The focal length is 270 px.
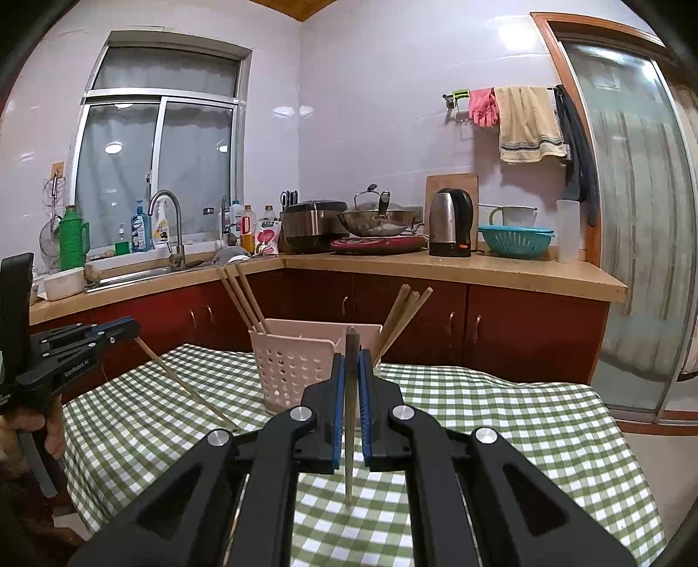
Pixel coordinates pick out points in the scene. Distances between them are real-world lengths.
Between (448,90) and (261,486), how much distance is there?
1485 mm

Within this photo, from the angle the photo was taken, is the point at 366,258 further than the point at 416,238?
No

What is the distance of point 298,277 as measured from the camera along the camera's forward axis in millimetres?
1034

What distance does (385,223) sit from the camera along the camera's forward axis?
980 millimetres

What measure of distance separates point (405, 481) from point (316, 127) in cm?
191.3

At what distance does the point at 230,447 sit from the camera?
0.202 feet

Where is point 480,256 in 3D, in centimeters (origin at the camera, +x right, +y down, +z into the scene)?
(45.7, -13.6, 86.1)

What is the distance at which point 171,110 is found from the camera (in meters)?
1.111

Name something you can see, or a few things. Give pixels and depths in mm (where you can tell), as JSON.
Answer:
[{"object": "green checked tablecloth", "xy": [501, 428]}, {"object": "darker chopstick", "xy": [350, 436]}, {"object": "pink perforated utensil holder", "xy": [296, 371], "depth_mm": 352}]

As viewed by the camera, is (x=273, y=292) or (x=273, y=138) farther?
(x=273, y=138)

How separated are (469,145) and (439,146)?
156 millimetres

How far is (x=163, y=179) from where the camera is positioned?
1194 millimetres

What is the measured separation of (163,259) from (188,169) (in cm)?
63.0

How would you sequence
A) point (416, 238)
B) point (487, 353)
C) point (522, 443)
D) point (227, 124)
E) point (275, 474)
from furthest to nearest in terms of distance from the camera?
point (227, 124) → point (416, 238) → point (487, 353) → point (522, 443) → point (275, 474)

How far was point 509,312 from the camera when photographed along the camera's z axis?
0.558 meters

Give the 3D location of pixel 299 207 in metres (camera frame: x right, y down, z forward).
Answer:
(-0.222, -0.384, 1.120)

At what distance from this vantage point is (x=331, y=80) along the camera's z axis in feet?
4.543

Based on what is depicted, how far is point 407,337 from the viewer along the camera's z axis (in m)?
0.761
